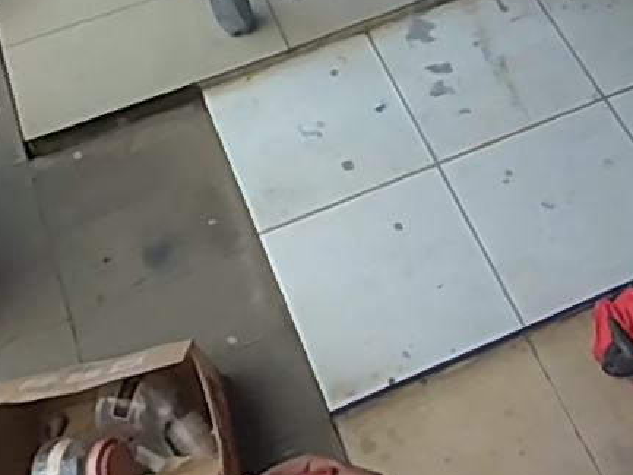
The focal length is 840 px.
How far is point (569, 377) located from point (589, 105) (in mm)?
630

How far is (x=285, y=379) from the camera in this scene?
1.658m

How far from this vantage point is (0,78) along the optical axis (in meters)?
2.116

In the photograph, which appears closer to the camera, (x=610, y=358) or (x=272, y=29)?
(x=610, y=358)

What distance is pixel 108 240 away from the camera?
1879mm

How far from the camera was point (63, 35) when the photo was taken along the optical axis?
213.4 centimetres

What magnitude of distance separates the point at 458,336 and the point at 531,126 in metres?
0.521

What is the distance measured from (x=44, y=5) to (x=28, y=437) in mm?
1127

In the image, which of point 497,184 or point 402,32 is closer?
point 497,184

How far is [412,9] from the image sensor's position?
2.026 m

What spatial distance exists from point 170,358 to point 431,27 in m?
1.022

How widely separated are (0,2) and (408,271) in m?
1.282

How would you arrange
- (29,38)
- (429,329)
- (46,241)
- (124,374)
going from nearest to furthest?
1. (124,374)
2. (429,329)
3. (46,241)
4. (29,38)

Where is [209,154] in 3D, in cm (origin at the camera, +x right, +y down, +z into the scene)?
(-23.6, -18.7, 191.4)

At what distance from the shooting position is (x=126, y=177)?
1936 millimetres

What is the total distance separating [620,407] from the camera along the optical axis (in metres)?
1.515

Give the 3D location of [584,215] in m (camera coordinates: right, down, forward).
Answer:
(0.564, -0.046, 1.720)

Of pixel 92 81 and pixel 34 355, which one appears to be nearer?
pixel 34 355

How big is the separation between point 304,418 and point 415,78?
813 mm

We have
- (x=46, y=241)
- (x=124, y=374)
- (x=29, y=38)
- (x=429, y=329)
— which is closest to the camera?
(x=124, y=374)

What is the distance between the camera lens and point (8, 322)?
5.975 feet

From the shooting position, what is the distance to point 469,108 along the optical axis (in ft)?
6.090

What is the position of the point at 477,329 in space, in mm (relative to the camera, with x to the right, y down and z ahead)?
(318, 182, 1633)
